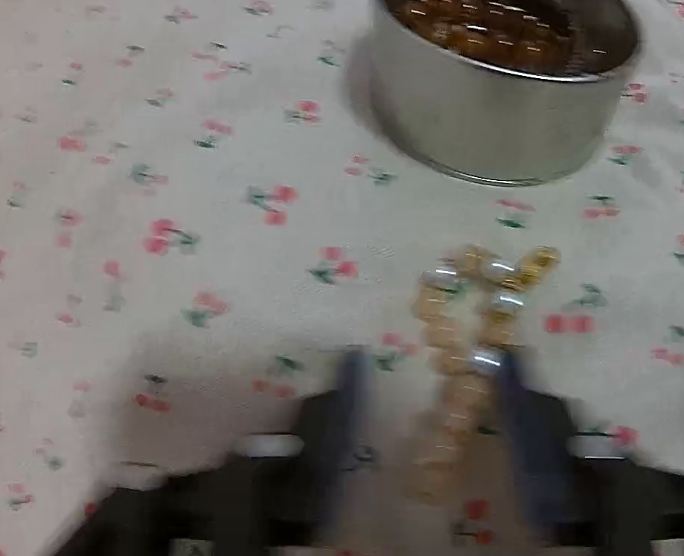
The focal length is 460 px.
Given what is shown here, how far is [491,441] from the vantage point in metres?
0.114

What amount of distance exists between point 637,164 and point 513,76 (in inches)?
2.85

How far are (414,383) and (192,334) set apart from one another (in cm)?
6.8

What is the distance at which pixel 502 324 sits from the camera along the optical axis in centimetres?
12.3

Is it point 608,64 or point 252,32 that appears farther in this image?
point 252,32

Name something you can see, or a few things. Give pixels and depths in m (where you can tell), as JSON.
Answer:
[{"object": "pale beaded bracelet", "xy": [467, 347]}, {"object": "cherry-print bedsheet", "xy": [96, 132], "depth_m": 0.173}]

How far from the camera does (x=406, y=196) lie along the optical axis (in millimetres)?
143

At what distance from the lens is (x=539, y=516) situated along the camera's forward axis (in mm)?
68

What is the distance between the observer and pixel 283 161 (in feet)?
0.503

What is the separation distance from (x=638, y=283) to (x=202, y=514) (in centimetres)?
13.2

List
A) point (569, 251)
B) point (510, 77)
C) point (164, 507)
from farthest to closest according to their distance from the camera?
1. point (569, 251)
2. point (510, 77)
3. point (164, 507)

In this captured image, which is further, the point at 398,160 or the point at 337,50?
the point at 337,50

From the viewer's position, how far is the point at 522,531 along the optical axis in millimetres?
103

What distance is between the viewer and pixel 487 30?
139 mm

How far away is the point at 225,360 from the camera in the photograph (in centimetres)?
13.2

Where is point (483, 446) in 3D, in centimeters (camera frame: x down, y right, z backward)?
(4.6, 3.6, -11.4)

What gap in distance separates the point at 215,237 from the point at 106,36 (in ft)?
0.483

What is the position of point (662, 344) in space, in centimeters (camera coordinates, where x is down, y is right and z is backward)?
(2.2, 9.4, -11.2)
